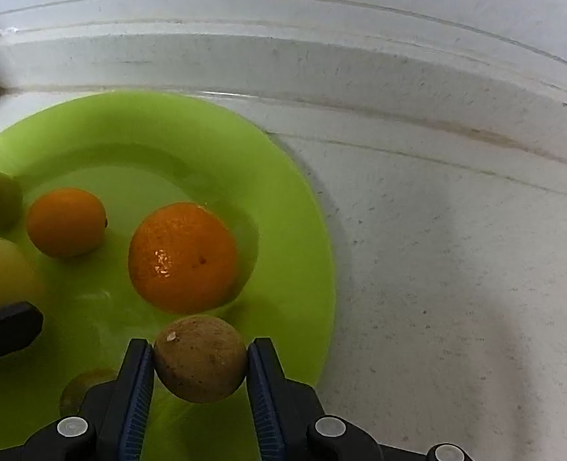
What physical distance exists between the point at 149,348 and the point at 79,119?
0.154 metres

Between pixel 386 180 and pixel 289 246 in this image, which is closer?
pixel 289 246

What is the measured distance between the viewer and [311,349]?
0.138 meters

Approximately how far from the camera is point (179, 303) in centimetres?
13.9

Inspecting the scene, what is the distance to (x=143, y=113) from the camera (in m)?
0.202

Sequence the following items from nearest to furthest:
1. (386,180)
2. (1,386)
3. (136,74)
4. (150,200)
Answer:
(1,386)
(150,200)
(386,180)
(136,74)

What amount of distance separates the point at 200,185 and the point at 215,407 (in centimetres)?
10.2

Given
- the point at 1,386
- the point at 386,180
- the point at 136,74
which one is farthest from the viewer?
the point at 136,74

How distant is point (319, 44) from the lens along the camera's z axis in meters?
0.201

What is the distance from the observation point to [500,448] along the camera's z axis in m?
0.138

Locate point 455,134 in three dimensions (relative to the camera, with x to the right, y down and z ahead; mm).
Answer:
(107, -57, 230)

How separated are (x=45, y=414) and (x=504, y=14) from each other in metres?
0.291

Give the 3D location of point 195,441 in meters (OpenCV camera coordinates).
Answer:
(-0.027, 0.072, 0.123)

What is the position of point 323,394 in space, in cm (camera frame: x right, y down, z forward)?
(1.7, 6.3, 14.9)

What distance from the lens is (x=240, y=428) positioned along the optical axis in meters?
0.125

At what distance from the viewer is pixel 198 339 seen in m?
0.108

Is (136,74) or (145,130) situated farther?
(136,74)

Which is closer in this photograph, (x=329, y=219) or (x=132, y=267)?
(x=132, y=267)

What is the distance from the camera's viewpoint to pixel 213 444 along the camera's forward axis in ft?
0.400

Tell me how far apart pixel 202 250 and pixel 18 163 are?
0.438 ft

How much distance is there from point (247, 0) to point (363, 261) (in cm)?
14.8

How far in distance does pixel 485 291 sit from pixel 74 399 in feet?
0.589

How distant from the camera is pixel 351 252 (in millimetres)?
183
